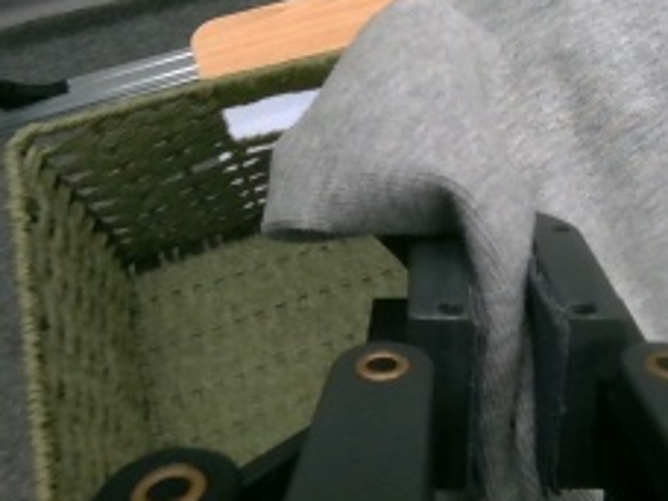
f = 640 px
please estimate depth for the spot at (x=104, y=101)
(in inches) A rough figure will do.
52 in or so.
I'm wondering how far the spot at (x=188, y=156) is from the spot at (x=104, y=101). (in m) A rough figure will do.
Around 1.09 m.
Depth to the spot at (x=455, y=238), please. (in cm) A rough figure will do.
I'd say 9 cm.
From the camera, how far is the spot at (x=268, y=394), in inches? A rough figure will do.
That's 13 in.
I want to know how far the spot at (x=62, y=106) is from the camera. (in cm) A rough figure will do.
Approximately 133 cm.
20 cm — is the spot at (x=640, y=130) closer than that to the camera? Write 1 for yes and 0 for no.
1
